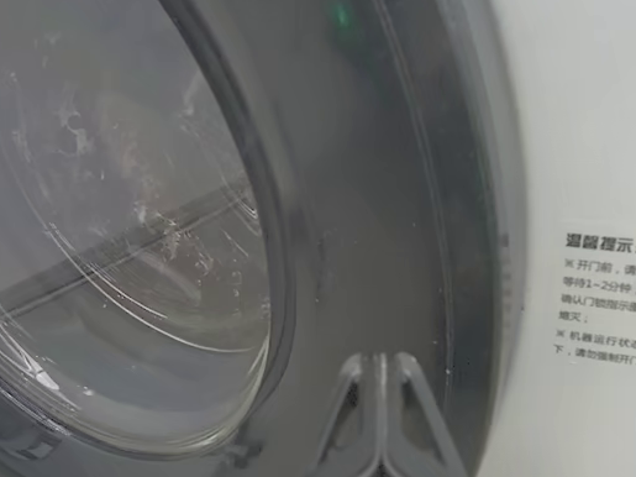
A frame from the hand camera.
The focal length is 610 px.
[request] Tell me how far into the scene the white sticker at 602,299 sits, measured from the camera. Answer in a sentence.
[reply] The white sticker at 602,299 has a depth from the camera of 19.5 centimetres.
[request] Determine the distance from point 261,73 to the white sticker at 602,299. Tell me briefly.
[reply] Straight-line distance, point 261,73 to the white sticker at 602,299: 12.8 centimetres.
[request] If I'm looking through this camera, how far away is point 261,73? Answer in a sentence.
[reply] The camera sees point 261,73 at a depth of 18.0 centimetres.
